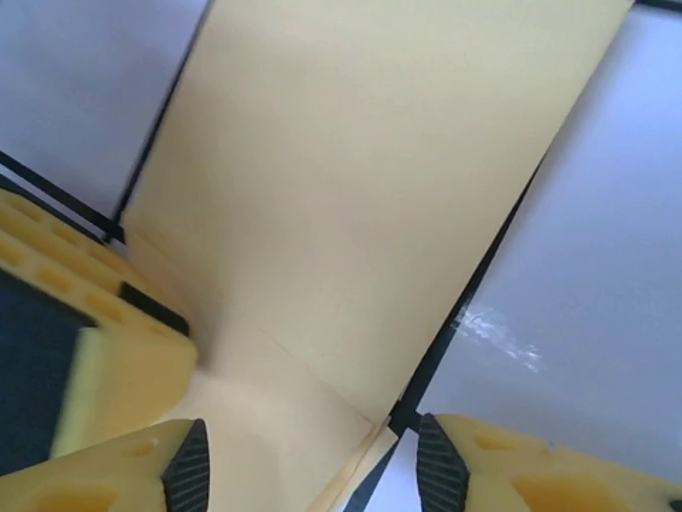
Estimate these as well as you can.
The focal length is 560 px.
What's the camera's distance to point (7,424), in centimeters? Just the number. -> 9.8
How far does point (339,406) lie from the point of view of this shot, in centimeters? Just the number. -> 13.1
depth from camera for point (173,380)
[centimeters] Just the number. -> 12.8
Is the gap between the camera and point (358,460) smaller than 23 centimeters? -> Yes.
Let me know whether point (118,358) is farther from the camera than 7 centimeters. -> Yes.
